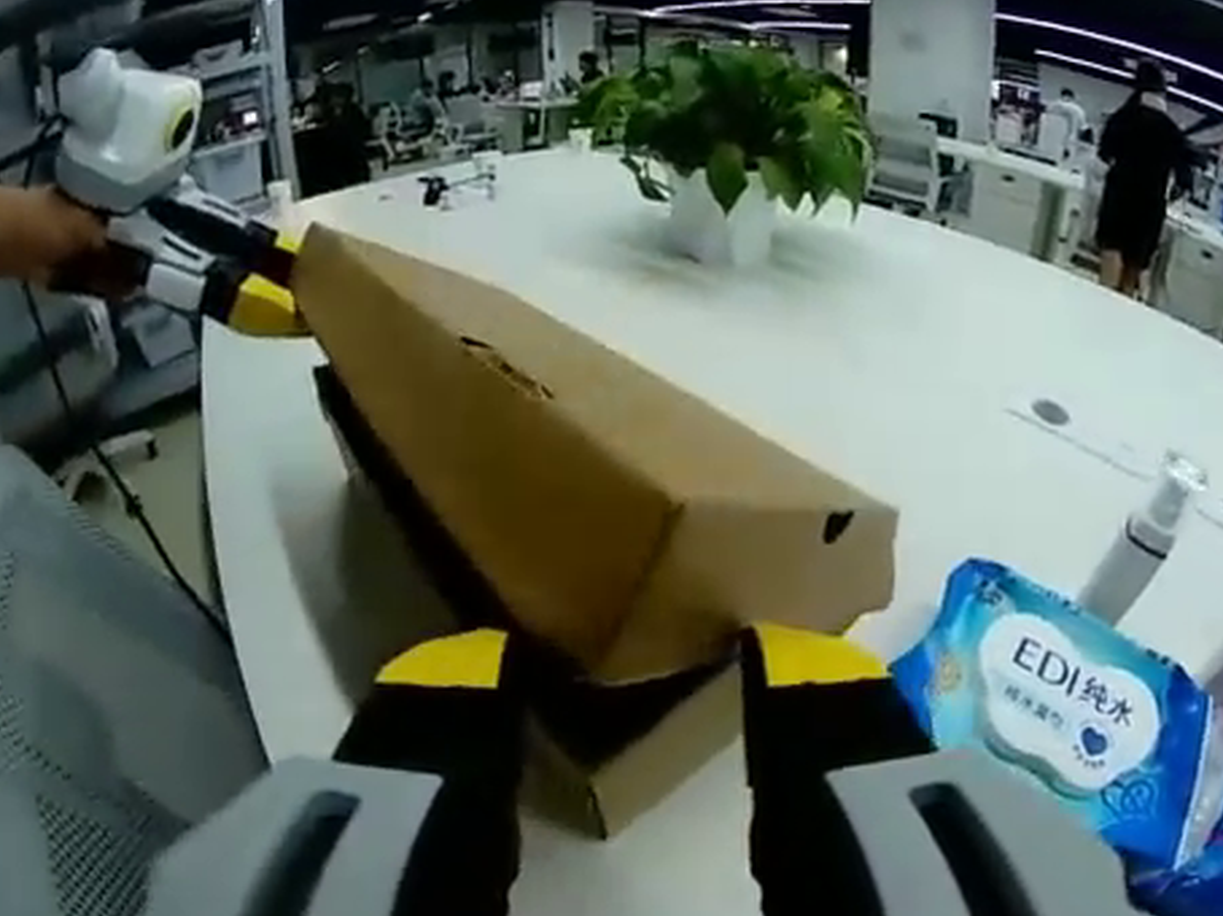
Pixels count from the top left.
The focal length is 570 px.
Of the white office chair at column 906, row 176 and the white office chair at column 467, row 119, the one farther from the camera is the white office chair at column 467, row 119.
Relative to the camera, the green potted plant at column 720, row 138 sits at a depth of 586 millimeters.
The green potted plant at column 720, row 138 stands 253 millimeters high.
